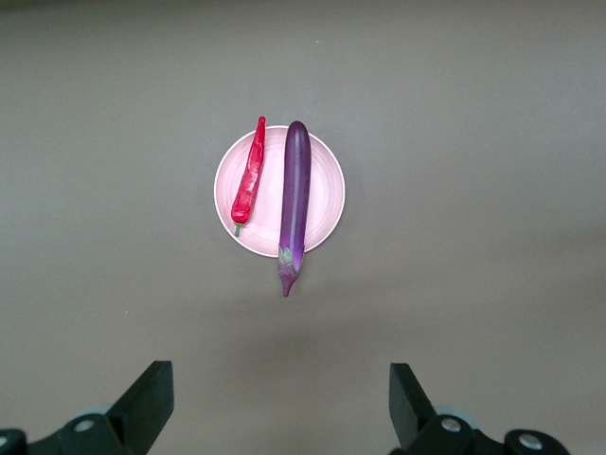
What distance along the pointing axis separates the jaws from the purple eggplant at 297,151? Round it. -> That'd be 36 cm.
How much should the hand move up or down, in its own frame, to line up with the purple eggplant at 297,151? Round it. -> Shift 14 cm up.
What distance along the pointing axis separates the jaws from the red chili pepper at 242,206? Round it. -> That'd be 39 cm.
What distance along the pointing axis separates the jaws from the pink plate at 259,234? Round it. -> That'd be 41 cm.
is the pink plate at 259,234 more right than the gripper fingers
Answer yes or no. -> no
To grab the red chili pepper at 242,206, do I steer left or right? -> Looks like left.
